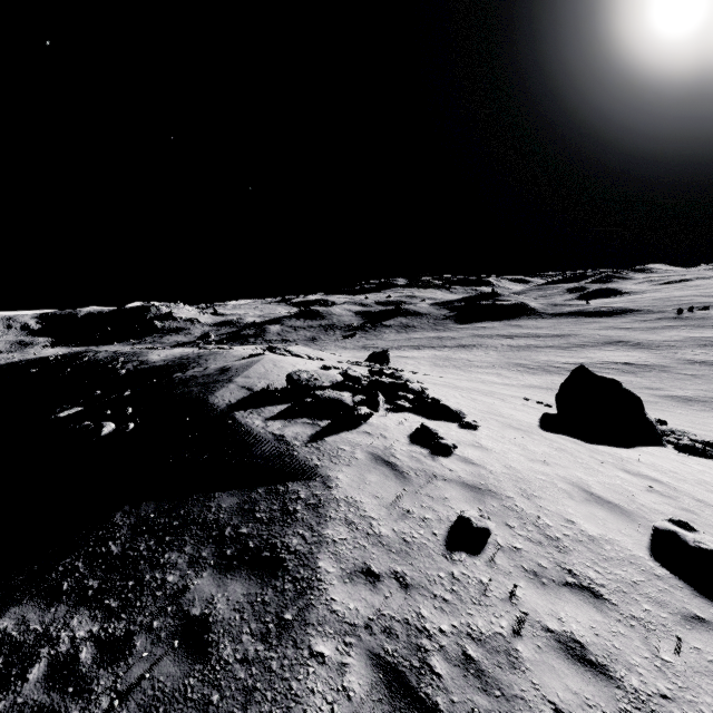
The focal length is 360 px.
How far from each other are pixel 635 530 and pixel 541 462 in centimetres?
235

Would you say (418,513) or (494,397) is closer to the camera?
(418,513)

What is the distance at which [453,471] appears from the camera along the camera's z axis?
7262 mm

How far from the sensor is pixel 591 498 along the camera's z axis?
702cm

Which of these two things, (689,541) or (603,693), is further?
(689,541)

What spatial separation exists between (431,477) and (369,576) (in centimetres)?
280

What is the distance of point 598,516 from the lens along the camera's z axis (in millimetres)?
6430

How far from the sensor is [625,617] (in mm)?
4359

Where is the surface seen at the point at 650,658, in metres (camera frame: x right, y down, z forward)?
(3.19, 3.29, 3.88)

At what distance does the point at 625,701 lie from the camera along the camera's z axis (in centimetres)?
342

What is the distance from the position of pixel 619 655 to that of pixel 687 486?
6959 millimetres

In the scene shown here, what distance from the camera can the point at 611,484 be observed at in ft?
25.9

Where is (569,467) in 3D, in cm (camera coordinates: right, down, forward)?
(506, 263, 846)

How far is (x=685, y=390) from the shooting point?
35.8 m

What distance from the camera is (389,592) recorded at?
4113mm

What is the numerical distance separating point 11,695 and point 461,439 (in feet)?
27.2

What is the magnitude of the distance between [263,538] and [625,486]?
7826mm

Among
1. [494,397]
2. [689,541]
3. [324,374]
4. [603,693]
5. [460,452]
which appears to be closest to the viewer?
[603,693]

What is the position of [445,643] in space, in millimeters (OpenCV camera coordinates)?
(935, 3027, 3762)

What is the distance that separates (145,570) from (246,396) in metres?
5.92

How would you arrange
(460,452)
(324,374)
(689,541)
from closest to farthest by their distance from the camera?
(689,541) → (460,452) → (324,374)

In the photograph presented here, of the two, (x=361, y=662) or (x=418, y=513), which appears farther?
(x=418, y=513)

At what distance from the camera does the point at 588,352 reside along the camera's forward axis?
60781 mm
